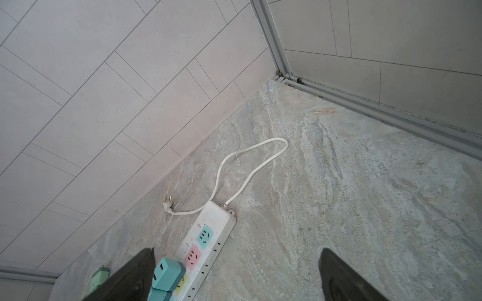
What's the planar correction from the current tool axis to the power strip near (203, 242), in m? Left: 0.064 metres and down: 0.210 metres
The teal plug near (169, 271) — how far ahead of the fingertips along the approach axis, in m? 0.125 metres
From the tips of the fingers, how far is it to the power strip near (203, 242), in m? 0.282 metres
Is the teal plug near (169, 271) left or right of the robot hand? Left
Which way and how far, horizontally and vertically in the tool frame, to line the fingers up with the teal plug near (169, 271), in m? Left: 0.116 metres and down: 0.215 metres
